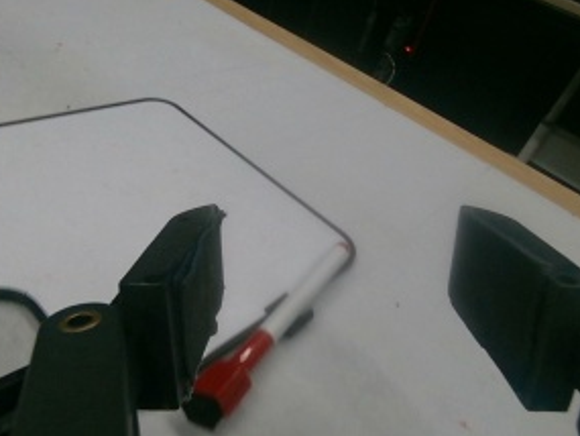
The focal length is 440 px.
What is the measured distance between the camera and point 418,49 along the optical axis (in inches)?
73.21

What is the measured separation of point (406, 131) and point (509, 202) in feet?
0.374

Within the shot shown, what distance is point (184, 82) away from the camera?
382 mm

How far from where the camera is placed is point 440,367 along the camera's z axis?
0.706ft

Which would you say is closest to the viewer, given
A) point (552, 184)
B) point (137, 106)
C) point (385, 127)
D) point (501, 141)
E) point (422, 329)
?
point (422, 329)

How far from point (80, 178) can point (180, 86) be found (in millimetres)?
153

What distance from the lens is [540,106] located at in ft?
4.877

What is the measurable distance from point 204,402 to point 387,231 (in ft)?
0.553

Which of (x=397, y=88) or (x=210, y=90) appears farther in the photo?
(x=397, y=88)

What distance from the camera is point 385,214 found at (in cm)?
30.4

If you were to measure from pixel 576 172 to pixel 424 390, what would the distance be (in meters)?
1.549

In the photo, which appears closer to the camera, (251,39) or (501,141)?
(251,39)

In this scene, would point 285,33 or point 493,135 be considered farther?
point 493,135

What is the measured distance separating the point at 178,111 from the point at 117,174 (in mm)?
94

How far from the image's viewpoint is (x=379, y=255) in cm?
26.9

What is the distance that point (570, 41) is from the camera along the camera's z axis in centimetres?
137.9

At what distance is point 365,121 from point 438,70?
5.145 ft

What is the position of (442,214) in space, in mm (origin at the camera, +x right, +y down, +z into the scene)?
(113, -2, 323)

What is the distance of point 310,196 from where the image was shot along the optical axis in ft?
0.982

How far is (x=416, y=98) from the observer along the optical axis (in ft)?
6.276

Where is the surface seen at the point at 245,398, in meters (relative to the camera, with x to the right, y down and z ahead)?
(-0.018, 0.074, 0.180)

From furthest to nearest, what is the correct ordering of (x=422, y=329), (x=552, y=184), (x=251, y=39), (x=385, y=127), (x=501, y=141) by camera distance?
(x=501, y=141) → (x=251, y=39) → (x=552, y=184) → (x=385, y=127) → (x=422, y=329)

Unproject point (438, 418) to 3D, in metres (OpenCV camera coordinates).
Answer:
(0.066, 0.089, 0.193)
